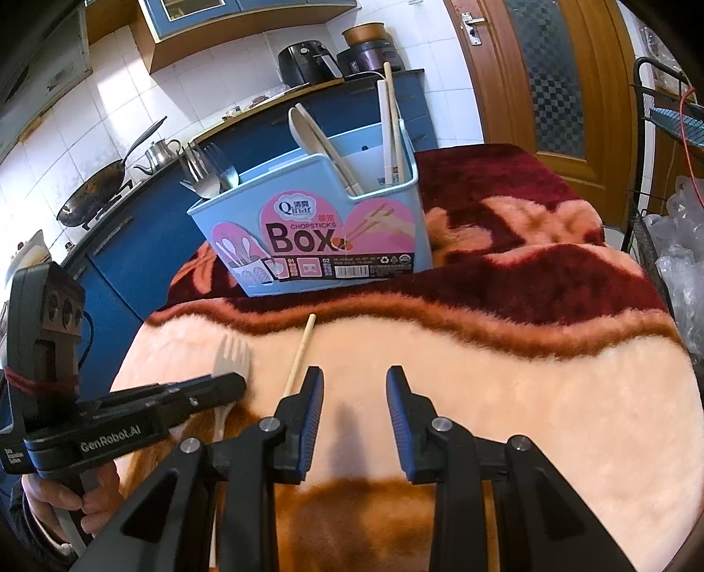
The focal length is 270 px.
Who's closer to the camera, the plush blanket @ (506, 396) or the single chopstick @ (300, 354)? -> plush blanket
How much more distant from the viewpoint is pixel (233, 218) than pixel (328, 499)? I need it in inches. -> 3.2
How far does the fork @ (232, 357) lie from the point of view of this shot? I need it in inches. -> 7.3
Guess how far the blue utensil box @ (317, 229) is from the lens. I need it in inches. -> 7.3
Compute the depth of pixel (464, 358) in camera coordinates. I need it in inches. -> 5.5
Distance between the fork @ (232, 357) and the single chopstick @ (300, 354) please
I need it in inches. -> 2.2
